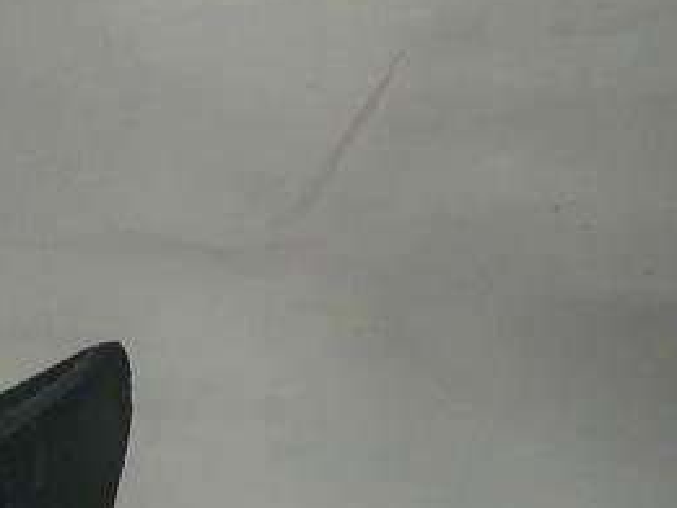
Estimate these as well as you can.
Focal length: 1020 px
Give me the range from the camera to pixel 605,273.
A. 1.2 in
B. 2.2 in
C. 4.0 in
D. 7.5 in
D. 7.5 in
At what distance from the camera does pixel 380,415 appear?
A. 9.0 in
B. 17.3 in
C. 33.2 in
A. 9.0 in
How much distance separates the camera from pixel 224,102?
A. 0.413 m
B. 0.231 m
B. 0.231 m
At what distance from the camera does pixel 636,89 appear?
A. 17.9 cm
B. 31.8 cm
A. 17.9 cm
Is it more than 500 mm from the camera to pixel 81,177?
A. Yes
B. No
B. No
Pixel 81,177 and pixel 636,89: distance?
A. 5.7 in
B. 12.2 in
A. 5.7 in
